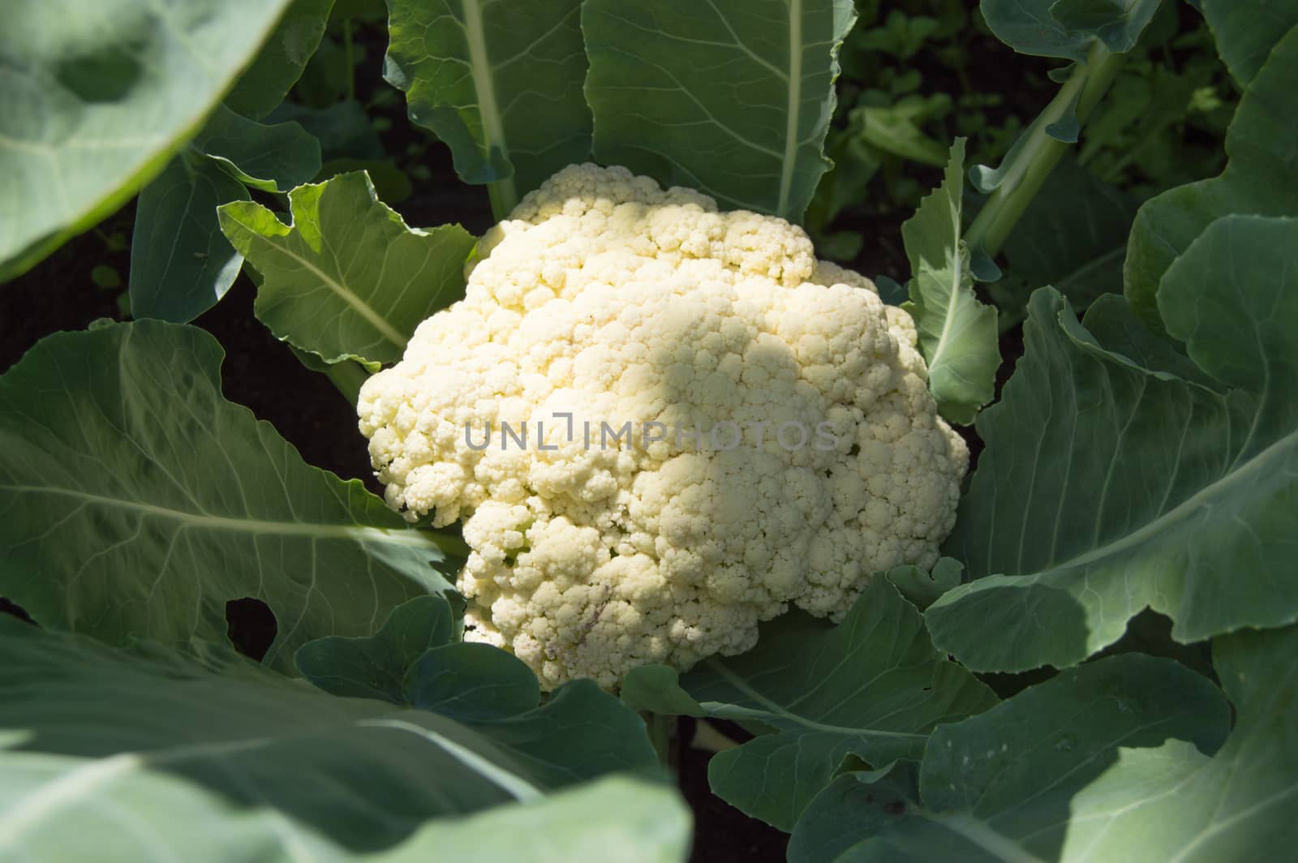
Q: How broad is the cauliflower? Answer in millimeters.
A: 187
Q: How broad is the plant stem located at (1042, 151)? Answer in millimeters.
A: 14
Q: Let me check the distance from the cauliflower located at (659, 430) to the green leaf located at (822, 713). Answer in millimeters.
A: 97
